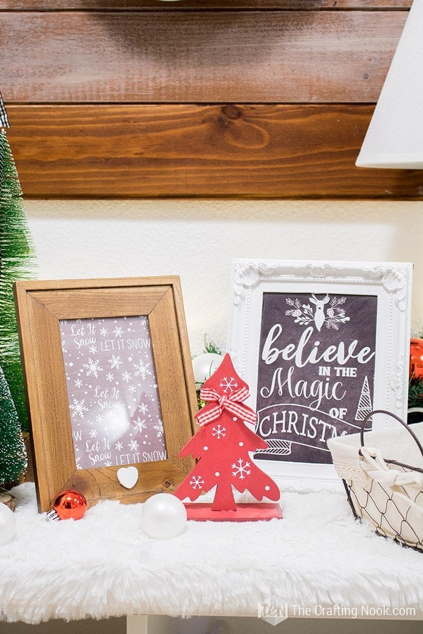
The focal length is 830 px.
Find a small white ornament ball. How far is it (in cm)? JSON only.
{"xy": [163, 516], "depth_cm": 86.1}
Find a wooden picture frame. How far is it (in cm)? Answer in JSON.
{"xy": [58, 400], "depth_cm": 97.4}
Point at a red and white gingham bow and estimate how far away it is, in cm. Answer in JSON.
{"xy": [226, 404], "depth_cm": 93.8}
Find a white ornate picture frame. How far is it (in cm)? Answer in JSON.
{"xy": [319, 354], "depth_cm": 105.5}
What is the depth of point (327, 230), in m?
1.20
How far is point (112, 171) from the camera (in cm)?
118.1
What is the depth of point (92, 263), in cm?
121.3
